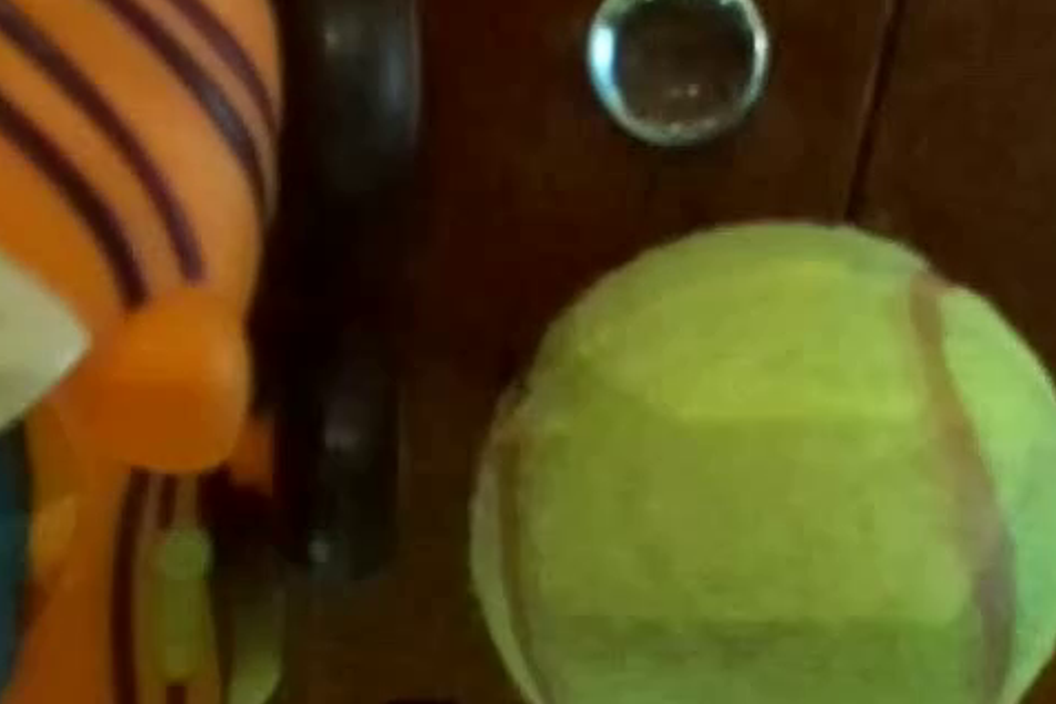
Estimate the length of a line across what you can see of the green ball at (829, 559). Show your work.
Real size ≈ 5.7 cm
Edges: (536, 361), (1026, 692)
Size in pixels = √((1026 − 536)² + (692 − 361)²) = 591 px
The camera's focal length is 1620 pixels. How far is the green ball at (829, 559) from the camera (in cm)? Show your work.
Distance from the camera = focal length × real size / size in pixels = 1620 × 5.7 / 591 = 15.6 cm
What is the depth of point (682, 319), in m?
0.147
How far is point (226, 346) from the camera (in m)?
0.125
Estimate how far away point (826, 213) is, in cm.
18.9
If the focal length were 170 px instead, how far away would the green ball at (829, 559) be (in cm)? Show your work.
Distance from the camera = focal length × real size / size in pixels = 170 × 5.7 / 591 = 1.6 cm
